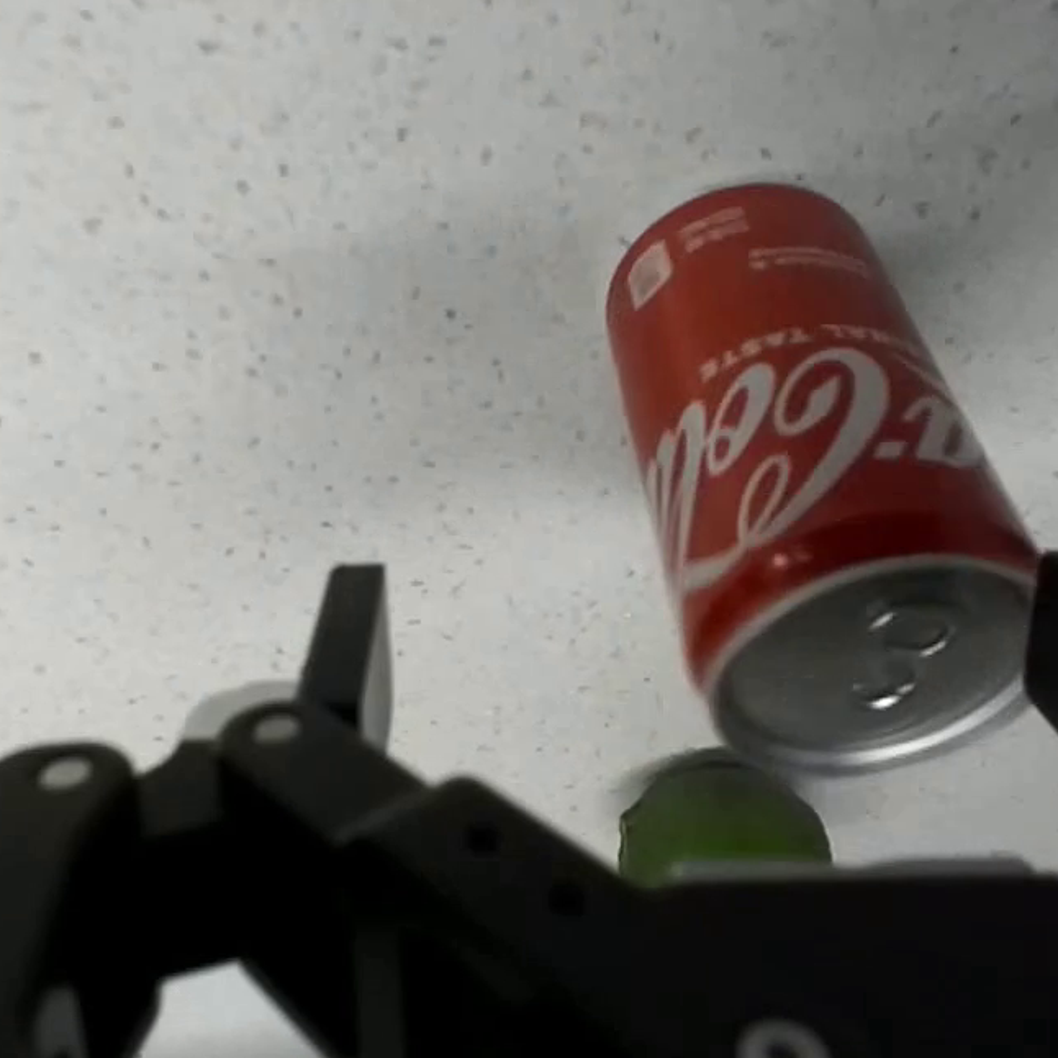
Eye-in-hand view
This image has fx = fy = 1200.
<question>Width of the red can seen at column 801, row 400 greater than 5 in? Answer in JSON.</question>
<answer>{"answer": false}</answer>
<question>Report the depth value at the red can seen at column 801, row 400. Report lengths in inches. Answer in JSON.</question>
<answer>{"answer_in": 7.2}</answer>
